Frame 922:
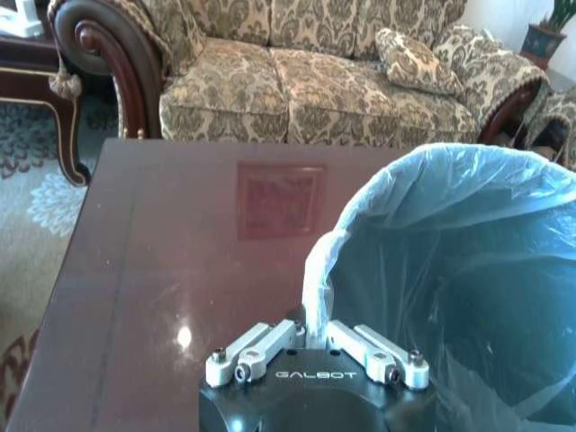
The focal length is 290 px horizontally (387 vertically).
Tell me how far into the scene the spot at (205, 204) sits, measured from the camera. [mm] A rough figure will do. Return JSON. {"estimate_mm": 691}
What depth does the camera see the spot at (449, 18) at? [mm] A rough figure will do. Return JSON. {"estimate_mm": 1859}
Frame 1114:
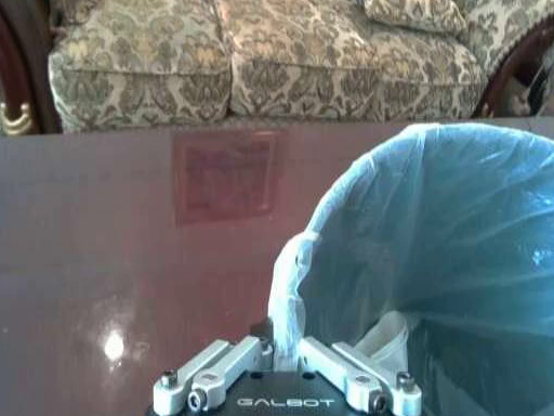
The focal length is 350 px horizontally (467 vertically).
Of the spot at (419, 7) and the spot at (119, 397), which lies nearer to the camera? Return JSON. {"estimate": "spot at (119, 397)"}
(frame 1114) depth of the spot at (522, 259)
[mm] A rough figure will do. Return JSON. {"estimate_mm": 294}
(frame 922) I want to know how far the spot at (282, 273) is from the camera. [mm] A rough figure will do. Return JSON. {"estimate_mm": 593}
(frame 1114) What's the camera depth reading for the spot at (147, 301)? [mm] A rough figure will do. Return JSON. {"estimate_mm": 496}
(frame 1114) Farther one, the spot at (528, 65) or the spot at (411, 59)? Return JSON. {"estimate": "spot at (528, 65)"}
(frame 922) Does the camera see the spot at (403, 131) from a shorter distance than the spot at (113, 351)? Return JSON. {"estimate": false}
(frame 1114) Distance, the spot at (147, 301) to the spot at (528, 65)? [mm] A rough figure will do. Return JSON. {"estimate_mm": 1745}
